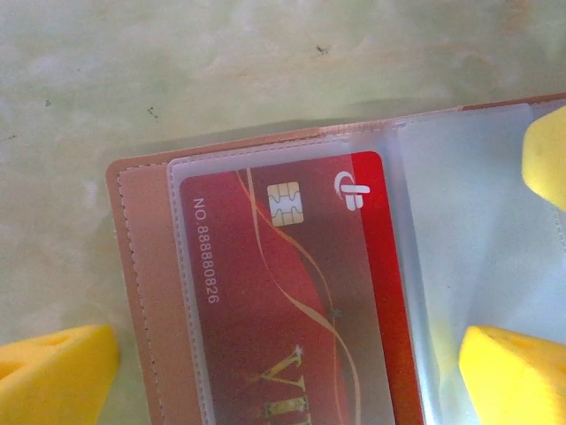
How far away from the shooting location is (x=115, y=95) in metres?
0.099

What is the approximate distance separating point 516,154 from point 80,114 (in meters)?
0.126

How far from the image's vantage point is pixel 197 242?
0.090 metres

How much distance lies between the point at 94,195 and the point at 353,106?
3.12 inches

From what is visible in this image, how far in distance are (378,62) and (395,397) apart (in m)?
0.097

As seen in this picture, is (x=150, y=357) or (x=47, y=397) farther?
(x=150, y=357)

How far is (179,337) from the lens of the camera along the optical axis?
0.090 metres

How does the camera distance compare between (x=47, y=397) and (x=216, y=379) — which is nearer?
(x=47, y=397)

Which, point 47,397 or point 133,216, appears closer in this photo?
point 47,397

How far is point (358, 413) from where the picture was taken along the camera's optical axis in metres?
0.091

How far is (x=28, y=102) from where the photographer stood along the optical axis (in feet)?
0.318

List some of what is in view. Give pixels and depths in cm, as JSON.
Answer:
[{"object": "open card holder", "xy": [140, 266], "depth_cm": 9.1}, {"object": "green table", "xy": [266, 62], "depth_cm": 10.3}]

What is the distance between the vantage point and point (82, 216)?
97 millimetres

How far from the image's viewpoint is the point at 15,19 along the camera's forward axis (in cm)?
9.8

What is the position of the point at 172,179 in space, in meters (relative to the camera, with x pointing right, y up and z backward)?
(-0.029, 0.009, -0.091)

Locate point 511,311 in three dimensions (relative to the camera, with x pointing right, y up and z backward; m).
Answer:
(0.065, -0.028, -0.097)

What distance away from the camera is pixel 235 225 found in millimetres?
91

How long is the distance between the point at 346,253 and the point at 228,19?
76mm
